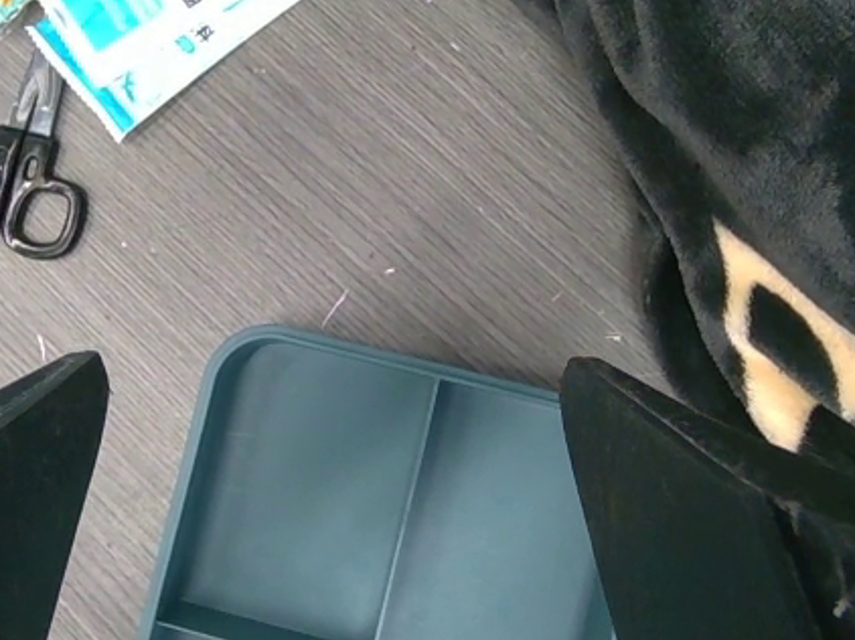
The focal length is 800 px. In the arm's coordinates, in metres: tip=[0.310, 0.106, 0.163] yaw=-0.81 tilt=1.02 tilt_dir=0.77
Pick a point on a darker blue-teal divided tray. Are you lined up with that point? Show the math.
Darker blue-teal divided tray: at (377, 588)
Where the gripper would land if lowered straight down: (344, 385)
Gap right in the image ≈ 0.012 m
Gap up in the image ≈ -0.073 m
Image right, in the arm's axes = (cos(yaw), sin(yaw)) = (cos(-0.81), sin(-0.81)) = (0.689, -0.724)
Image up, in the arm's axes = (-sin(yaw), cos(yaw)) = (0.724, 0.689)
Move = gap right × image right + gap up × image up = 0.012 × (0.689, -0.724) + (-0.073) × (0.724, 0.689) = (-0.045, -0.059) m
Goal = tip + move = (0.310, 0.106) + (-0.045, -0.059) = (0.265, 0.047) m
Distance to move = √((-0.045)² + (-0.059)²) = 0.074 m
Lined up (within 0.02 m)? 0.074 ≥ 0.02, so no
